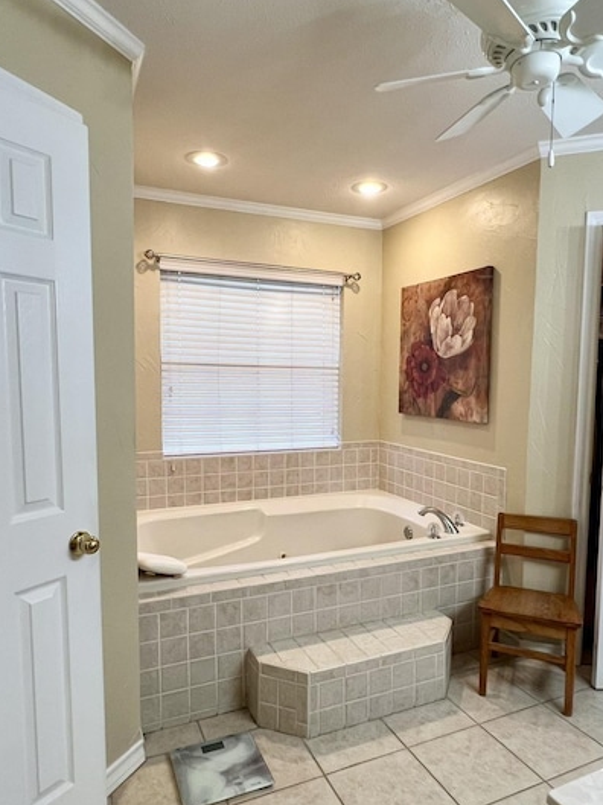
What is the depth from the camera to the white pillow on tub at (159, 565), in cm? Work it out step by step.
Edges: (137, 562), (187, 569)
True size parallel to the image plane ≈ 20.2 cm
Apparent size = √((187 − 137)² + (569 − 562)²) = 50 px
Focal length ≈ 520 px
Distance from the camera = focal length × true size / apparent size = 520 × 20.2 / 50 = 210.1 cm
